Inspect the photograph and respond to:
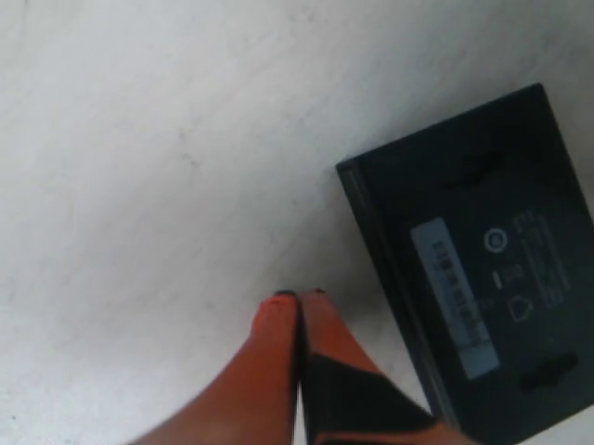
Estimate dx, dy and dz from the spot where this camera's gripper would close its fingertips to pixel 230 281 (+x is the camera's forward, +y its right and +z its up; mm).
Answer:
(9, -20, 9)

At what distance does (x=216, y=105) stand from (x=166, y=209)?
0.107 feet

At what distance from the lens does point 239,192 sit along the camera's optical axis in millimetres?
130

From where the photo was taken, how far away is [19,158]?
0.403 ft

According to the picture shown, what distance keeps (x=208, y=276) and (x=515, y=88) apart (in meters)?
0.107

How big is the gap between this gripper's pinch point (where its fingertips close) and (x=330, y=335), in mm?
29

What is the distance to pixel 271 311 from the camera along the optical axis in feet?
0.337

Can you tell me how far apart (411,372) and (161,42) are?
11.8cm

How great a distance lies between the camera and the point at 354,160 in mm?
113

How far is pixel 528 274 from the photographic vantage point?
115mm

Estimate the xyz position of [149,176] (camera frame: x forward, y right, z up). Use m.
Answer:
(0.127, -0.041, 0.007)

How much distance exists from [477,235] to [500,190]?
0.013 meters

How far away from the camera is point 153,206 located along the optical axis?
127 mm

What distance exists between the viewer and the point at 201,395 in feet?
0.235

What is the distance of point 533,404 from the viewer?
0.116m

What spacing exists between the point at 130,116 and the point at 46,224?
0.120ft

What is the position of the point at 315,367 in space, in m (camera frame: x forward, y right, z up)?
(0.081, 0.003, -0.029)

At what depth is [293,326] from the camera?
0.096 meters

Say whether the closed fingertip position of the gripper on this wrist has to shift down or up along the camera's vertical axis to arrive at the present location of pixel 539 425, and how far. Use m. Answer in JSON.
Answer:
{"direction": "down", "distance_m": 0.025}

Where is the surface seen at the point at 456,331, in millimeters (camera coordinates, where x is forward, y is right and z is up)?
(113, 39, -32)

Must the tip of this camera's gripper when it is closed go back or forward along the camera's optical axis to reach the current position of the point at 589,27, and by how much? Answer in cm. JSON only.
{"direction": "forward", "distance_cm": 2.3}
